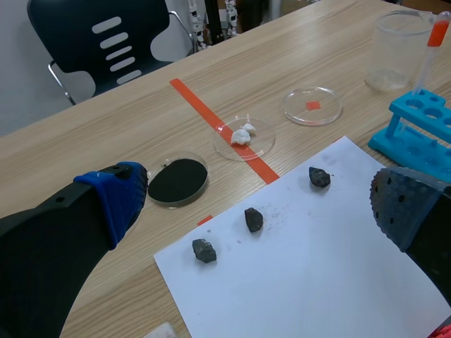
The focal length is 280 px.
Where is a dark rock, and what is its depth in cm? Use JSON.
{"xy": [204, 251], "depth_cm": 28.7}
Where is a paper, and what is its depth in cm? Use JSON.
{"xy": [320, 274], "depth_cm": 27.6}
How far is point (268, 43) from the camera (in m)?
0.59
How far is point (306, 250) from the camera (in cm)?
29.3
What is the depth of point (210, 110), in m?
0.47
